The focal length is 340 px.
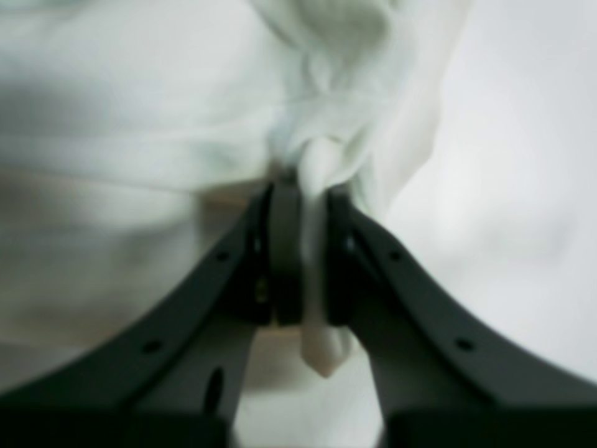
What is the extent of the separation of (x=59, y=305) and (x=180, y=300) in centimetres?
9.4

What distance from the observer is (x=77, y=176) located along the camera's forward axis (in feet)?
0.394

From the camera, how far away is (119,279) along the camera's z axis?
0.130 meters

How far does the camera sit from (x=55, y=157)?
0.120 metres

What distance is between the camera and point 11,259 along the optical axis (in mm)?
132

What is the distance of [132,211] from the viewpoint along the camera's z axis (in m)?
0.124

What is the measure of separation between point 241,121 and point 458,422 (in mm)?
112

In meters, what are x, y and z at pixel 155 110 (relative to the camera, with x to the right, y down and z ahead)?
(-0.051, -0.040, 0.123)

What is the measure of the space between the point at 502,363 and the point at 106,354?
0.211 ft

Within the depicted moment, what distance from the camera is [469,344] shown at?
5.7cm

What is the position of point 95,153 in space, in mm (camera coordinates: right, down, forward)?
(-71, -25, 121)

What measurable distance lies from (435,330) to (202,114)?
0.346 ft

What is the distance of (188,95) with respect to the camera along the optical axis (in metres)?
0.124

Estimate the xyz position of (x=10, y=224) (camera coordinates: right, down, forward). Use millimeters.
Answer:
(-108, 0, 131)

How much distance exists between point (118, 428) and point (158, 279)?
0.094m

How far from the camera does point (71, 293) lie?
0.133 m

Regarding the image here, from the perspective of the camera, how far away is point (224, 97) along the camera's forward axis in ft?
0.410
